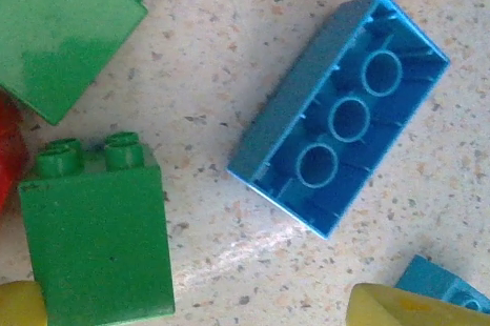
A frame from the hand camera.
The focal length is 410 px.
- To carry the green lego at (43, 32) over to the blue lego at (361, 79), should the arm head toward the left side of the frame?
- no
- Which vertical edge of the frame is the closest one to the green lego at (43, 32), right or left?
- left
